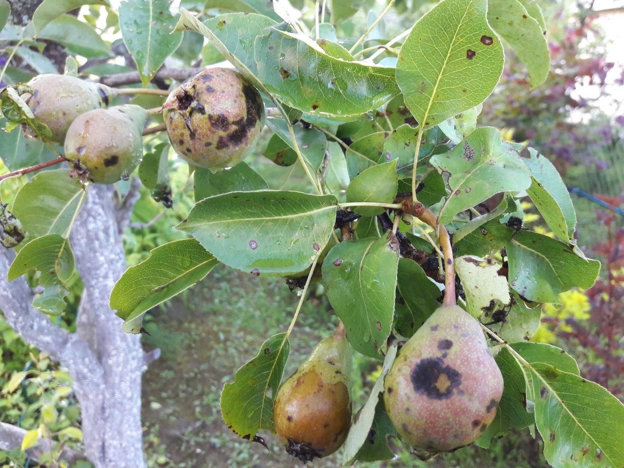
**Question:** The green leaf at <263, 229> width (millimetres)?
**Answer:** 36 millimetres

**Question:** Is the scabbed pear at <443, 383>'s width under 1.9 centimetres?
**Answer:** no

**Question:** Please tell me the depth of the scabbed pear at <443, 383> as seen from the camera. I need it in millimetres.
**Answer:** Roughly 259 millimetres.

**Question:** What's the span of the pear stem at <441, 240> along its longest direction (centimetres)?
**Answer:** It's about 5 centimetres long.

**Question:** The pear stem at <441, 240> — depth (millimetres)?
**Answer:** 296 millimetres.

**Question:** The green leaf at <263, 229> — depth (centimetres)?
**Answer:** I'd estimate 30 centimetres.

